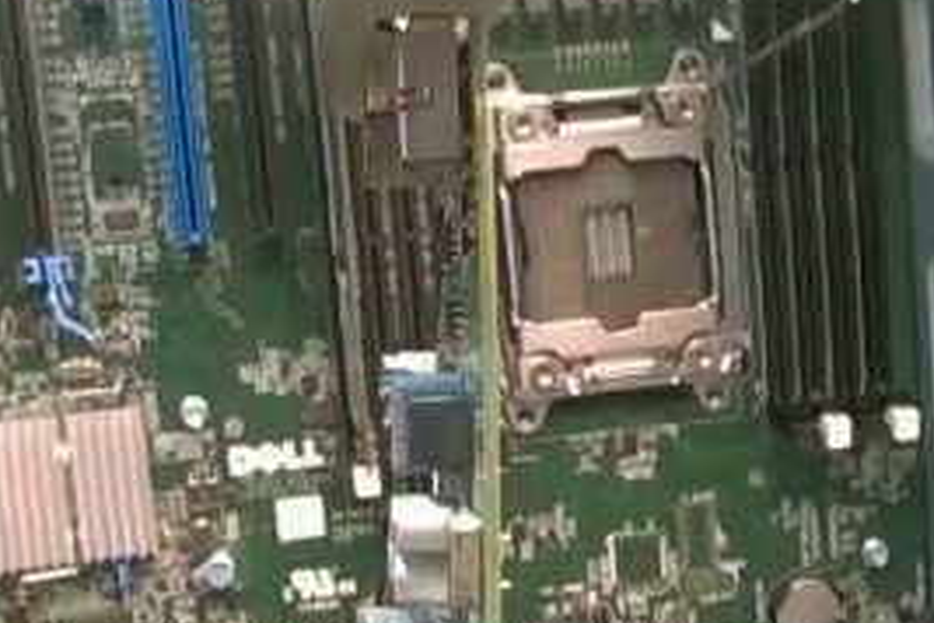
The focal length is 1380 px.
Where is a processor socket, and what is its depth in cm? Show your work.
Pixel: (624, 299)
Opposite edges: (602, 93), (629, 389)
Size in pixels = √((629 - 602)² + (389 - 93)²) = 297 px
True size ≈ 8.3 cm
Distance from the camera = focal length × true size / size in pixels = 1380 × 8.3 / 297 = 38.6 cm
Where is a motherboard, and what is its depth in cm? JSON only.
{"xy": [141, 372], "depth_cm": 38.1}
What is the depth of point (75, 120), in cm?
37.2
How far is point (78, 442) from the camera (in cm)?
37.7
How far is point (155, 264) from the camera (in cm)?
37.8
